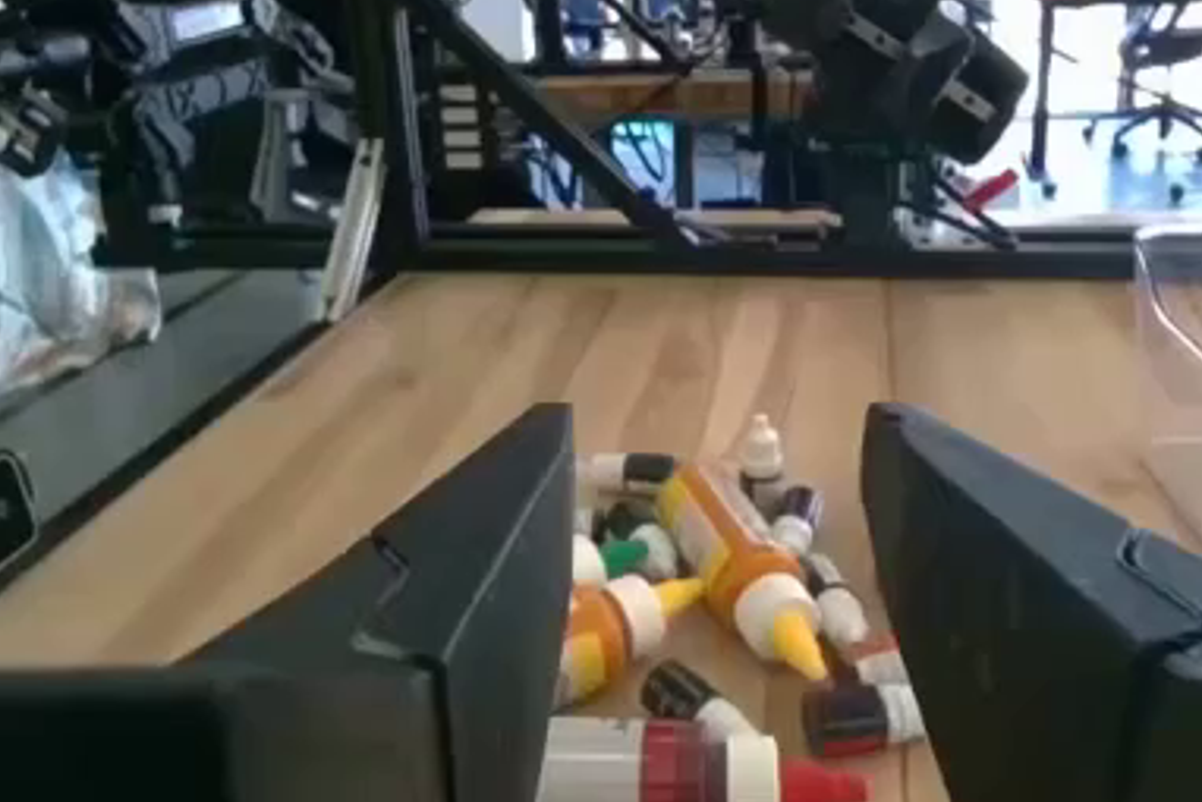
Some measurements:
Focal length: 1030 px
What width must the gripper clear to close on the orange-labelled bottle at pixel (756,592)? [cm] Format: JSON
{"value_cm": 3.4}
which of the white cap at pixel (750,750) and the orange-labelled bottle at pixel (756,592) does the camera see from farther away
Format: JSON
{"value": "orange-labelled bottle"}
